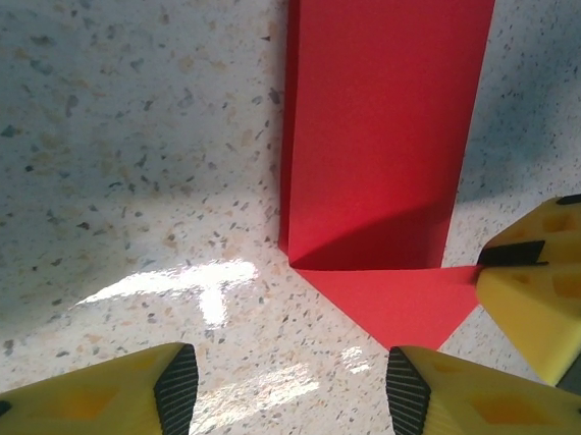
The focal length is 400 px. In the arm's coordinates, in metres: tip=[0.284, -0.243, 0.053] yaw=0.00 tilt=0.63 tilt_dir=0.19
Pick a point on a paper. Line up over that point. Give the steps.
Paper: pixel (387, 126)
Going straight down, the gripper lands at: (213, 285)
Gap right in the picture: about 0.071 m
Gap up in the picture: about 0.045 m
Picture right, in the arm's axes = (cos(yaw), sin(yaw)) = (cos(0.00), sin(0.00)) = (1.000, 0.000)
Picture up, in the arm's axes = (-sin(yaw), cos(yaw)) = (0.000, 1.000)
Move = gap right * picture right + gap up * picture up = 0.071 * (1.000, 0.000) + 0.045 * (0.000, 1.000) = (0.071, 0.045) m
New position = tip + move = (0.284, -0.243) + (0.071, 0.045) = (0.355, -0.198) m
Length of the move = sqrt(0.071^2 + 0.045^2) = 0.084 m
Lined up to begin with (within 0.02 m)? 0.084 >= 0.02, so no
